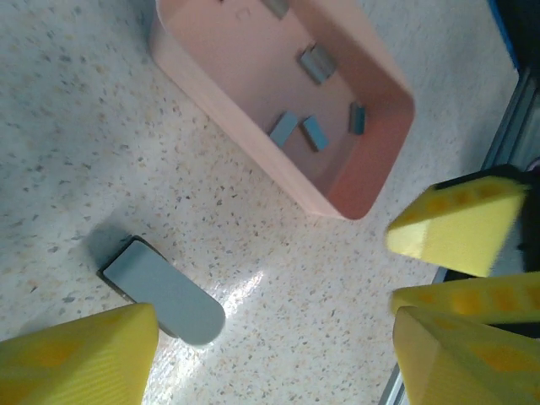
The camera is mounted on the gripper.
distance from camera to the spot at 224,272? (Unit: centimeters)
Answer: roughly 21.2 cm
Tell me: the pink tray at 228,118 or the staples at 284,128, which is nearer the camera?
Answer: the pink tray
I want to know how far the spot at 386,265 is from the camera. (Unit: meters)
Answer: roughly 0.299 m
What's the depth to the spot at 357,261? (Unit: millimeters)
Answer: roughly 279 mm
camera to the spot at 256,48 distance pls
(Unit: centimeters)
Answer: roughly 23.3 cm
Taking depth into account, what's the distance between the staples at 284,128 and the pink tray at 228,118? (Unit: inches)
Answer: roughly 2.3 in
